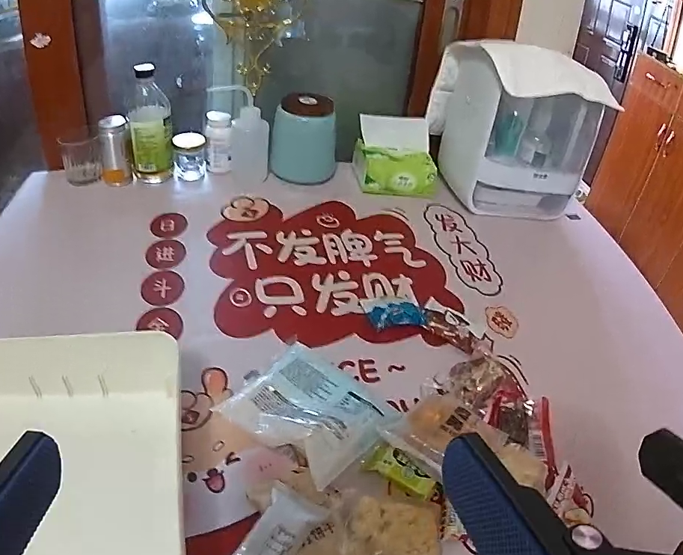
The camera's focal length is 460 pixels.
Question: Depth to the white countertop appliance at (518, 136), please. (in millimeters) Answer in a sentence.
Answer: The depth of the white countertop appliance at (518, 136) is 698 mm.

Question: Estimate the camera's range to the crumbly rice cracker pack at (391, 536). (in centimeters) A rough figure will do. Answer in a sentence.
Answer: The camera is separated from the crumbly rice cracker pack at (391, 536) by 33 cm.

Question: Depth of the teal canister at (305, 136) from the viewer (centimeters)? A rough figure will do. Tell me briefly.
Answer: The teal canister at (305, 136) sits 70 cm from the camera.

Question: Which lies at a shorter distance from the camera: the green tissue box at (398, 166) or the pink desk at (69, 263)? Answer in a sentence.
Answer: Of the green tissue box at (398, 166) and the pink desk at (69, 263), the lower depth value goes to the pink desk.

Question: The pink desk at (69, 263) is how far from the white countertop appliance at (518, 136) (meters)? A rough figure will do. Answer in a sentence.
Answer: The Euclidean distance from the white countertop appliance at (518, 136) to the pink desk at (69, 263) measures 0.71 m.

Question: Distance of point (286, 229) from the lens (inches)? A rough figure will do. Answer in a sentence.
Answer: Seen from the camera, point (286, 229) lies at a depth of 26 in.

